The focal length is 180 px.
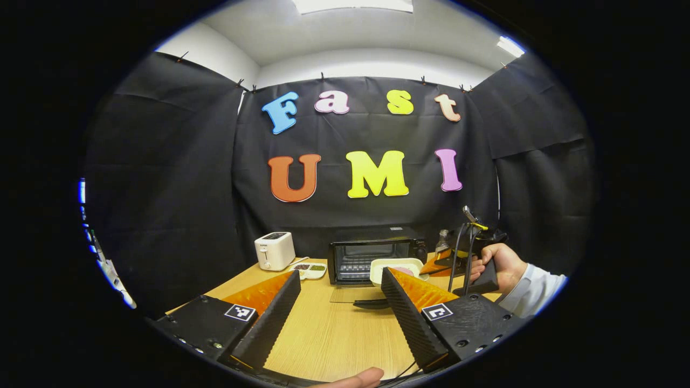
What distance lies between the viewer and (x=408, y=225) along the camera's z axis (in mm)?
881

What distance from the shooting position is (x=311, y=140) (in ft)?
3.11

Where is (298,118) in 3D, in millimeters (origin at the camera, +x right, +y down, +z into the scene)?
(-281, -569, 955)

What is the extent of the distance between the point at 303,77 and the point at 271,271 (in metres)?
1.49

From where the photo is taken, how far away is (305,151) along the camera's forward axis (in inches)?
37.11

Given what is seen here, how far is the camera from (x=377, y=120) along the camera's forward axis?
0.94m

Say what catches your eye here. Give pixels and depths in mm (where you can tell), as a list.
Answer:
- oven (351, 253): 761 mm
- white toaster (275, 250): 626 mm
- small dish (309, 268): 660 mm
- tray (396, 267)

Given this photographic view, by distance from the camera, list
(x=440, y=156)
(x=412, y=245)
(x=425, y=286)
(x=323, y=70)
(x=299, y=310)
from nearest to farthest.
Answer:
1. (x=425, y=286)
2. (x=299, y=310)
3. (x=412, y=245)
4. (x=440, y=156)
5. (x=323, y=70)

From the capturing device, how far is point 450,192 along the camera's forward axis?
858mm

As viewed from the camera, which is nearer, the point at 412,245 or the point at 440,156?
the point at 412,245

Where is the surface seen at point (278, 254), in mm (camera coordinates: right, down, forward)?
(-264, 265, 636)

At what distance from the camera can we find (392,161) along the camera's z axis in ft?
2.99

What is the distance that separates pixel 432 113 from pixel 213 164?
1346 mm

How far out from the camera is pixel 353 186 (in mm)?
913

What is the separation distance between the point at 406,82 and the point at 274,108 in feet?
3.20

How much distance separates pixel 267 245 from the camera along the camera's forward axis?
615 mm

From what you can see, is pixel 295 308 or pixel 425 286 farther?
pixel 295 308

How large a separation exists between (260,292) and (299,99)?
121.9cm
